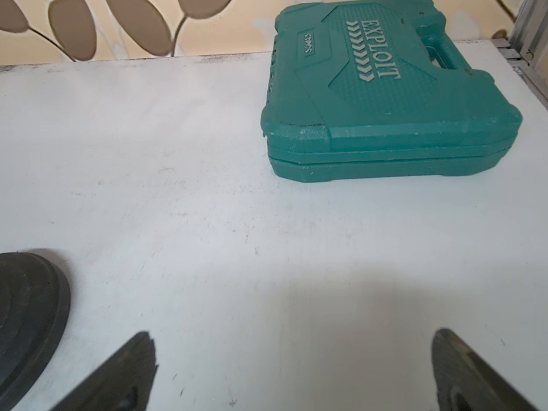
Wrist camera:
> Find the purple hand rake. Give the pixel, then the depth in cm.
There isn't a purple hand rake in this view.
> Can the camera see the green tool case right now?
yes
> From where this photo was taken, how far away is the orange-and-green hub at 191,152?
No orange-and-green hub in view, so I can't say.
